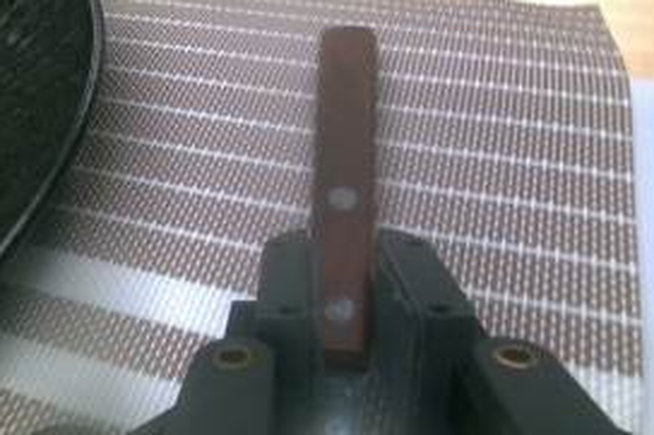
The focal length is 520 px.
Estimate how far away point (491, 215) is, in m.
0.120
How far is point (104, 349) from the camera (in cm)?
11.1
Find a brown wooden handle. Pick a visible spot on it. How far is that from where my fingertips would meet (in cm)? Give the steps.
Where the fingertips would meet: pixel (336, 272), depth ≈ 11.2 cm
Brown wooden handle: pixel (347, 68), depth ≈ 12.5 cm
Forward = object depth − fingertip depth = 12.5 − 11.2 = 1.3 cm
Right of the fingertips ≈ 0.4 cm
Down from the fingertips ≈ -4.8 cm
Total distance = √(forward² + right² + down²) = √(1.3² + 0.4² + (-4.8)²) = 5.0 cm
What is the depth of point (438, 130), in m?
0.135
